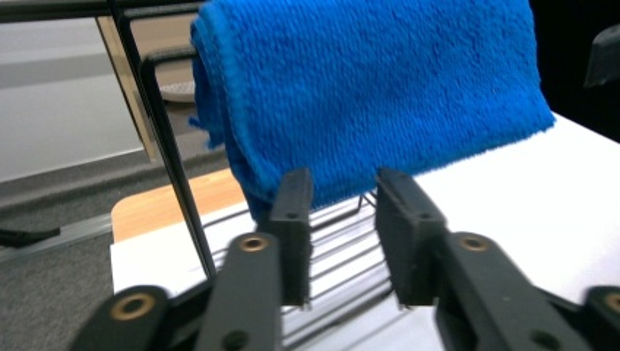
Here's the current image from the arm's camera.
how far away is the towel located at (380,94) from the camera in this shot
Give it in cm. Round it. Use a full sentence.
From the look of it, the towel located at (380,94) is 14 cm from the camera.
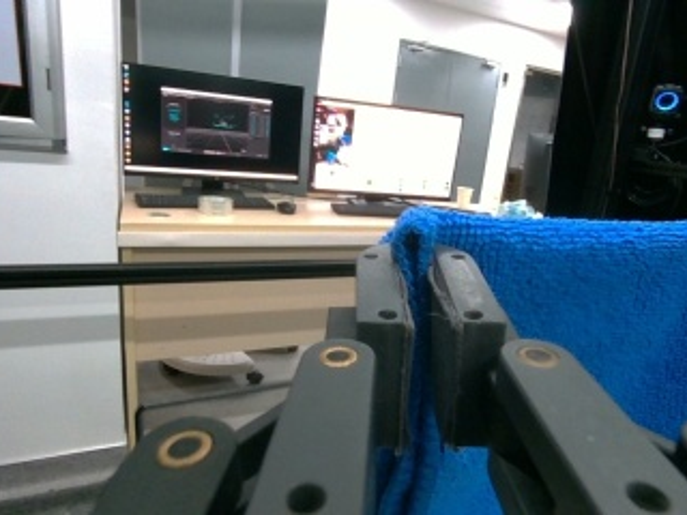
how far away is the monitors located at (213,121) from the camera in this shot
Give it in cm. Round it. Use a full sentence.
From the look of it, the monitors located at (213,121) are 160 cm from the camera.
